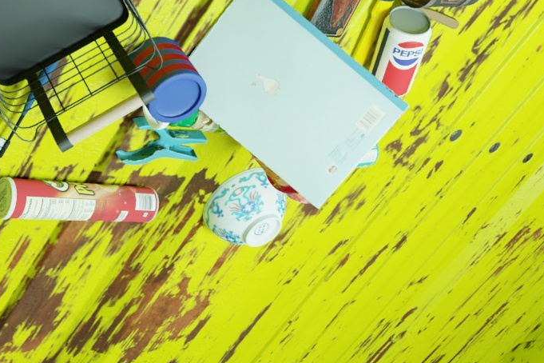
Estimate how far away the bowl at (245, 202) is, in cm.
118.0
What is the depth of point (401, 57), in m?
1.05
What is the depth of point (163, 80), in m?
0.86
